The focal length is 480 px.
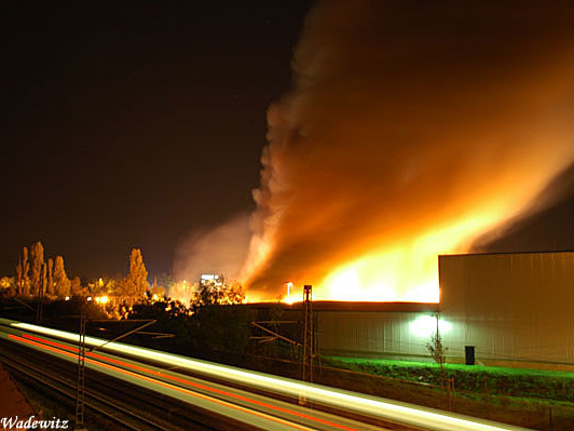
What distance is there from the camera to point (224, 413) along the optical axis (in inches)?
649

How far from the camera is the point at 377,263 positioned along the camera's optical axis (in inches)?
2317

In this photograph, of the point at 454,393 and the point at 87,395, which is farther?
the point at 454,393

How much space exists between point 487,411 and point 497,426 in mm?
14545

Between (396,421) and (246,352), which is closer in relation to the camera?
(396,421)

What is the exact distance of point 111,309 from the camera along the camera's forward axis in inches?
2370

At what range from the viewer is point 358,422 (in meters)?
14.7

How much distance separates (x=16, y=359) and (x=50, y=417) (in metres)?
14.9

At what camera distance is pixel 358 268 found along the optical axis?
60693mm

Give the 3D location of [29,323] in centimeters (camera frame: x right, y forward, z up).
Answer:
(-2448, 4532, -1029)

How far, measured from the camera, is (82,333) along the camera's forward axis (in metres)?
15.9

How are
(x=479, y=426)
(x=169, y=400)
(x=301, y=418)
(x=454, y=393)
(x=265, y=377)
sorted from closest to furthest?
(x=479, y=426) < (x=301, y=418) < (x=265, y=377) < (x=169, y=400) < (x=454, y=393)

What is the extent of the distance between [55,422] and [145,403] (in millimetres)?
4451

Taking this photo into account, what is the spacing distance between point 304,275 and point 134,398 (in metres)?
47.2

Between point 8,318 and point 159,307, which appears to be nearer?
point 159,307

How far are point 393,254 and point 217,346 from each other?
28.8 m

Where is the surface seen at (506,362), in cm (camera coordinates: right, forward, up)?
(1616, 3519, -1082)

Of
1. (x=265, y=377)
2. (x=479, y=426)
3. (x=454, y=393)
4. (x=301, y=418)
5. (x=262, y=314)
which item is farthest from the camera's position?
(x=262, y=314)

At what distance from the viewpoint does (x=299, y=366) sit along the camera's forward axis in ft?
117

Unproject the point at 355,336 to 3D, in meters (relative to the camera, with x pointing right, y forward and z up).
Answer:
(6.08, 42.36, -10.74)

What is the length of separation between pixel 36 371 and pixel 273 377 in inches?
639

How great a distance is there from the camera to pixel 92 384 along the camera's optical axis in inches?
952

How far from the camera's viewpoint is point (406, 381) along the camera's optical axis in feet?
97.1
